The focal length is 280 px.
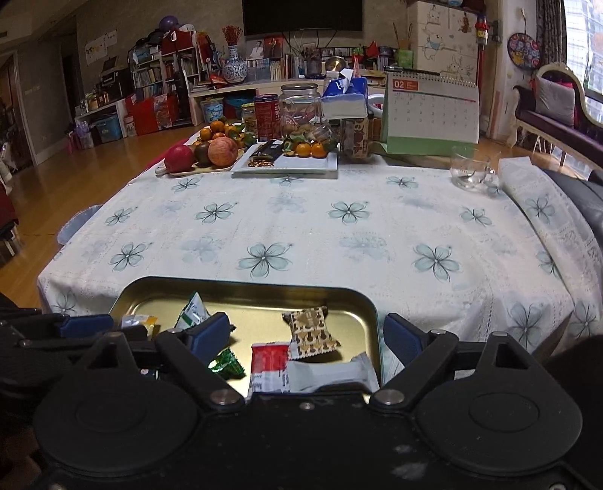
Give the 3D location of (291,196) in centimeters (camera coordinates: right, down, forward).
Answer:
(-3.5, -9.9, 54.6)

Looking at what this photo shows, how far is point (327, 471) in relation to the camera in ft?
0.120

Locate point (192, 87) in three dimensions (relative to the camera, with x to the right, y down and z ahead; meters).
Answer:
(-1.217, -1.663, 2.402)

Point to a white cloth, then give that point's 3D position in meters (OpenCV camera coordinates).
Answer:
(339, 241), at (0.047, -0.009, 0.428)

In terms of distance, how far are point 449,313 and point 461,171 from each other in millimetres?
400

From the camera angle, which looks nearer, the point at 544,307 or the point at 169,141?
the point at 544,307

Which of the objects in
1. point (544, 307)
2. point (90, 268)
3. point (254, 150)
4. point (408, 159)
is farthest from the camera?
point (254, 150)

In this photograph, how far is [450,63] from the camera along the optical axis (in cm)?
203.1

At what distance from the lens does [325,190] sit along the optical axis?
562 mm

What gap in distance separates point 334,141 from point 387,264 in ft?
1.389

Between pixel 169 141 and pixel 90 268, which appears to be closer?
pixel 90 268

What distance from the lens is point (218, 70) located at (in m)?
2.400

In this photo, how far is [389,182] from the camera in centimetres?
58.7

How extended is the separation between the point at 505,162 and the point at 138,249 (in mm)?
847

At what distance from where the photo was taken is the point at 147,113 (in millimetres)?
2466

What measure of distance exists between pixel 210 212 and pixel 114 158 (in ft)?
7.634

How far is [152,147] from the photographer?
82.82 inches

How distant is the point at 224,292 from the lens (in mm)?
322
